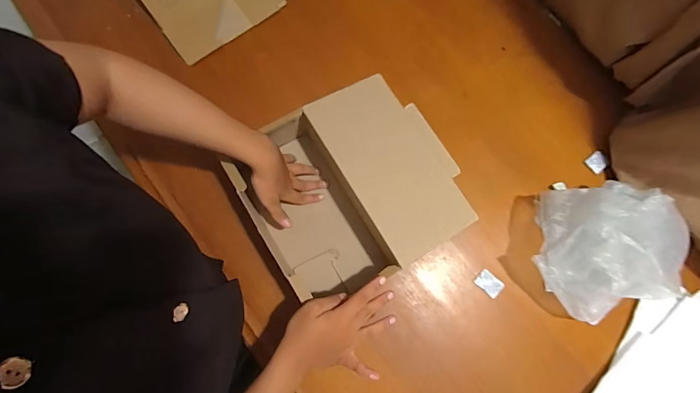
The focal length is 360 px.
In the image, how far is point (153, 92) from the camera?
378 millimetres

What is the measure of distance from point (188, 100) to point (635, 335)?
2.325 ft

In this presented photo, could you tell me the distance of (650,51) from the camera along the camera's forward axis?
51.9 centimetres

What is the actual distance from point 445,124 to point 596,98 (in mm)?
276

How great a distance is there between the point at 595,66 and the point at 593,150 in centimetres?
17.1

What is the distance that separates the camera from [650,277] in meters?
0.453

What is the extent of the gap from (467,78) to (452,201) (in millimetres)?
262

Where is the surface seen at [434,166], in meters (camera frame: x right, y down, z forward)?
(0.124, -0.045, 0.524)

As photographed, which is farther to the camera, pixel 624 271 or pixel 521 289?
pixel 521 289

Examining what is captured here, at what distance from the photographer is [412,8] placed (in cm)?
66.5

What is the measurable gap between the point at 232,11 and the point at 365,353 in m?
0.632

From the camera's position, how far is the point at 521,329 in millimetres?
554

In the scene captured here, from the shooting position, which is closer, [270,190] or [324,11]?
[270,190]

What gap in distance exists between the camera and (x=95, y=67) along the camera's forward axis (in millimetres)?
345

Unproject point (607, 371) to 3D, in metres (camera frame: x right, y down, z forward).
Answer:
(0.386, 0.263, 0.540)

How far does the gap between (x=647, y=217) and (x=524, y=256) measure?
166 millimetres

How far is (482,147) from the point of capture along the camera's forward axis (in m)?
0.618

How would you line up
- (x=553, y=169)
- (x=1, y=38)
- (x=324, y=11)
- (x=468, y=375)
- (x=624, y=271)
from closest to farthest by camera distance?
(x=1, y=38) → (x=624, y=271) → (x=468, y=375) → (x=553, y=169) → (x=324, y=11)

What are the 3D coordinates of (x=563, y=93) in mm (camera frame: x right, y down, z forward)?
(379, -183, 639)

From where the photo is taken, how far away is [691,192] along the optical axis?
1.667 ft

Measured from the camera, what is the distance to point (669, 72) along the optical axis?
1.646 ft

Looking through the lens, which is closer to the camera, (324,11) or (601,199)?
(601,199)

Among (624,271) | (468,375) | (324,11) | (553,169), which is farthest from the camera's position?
(324,11)
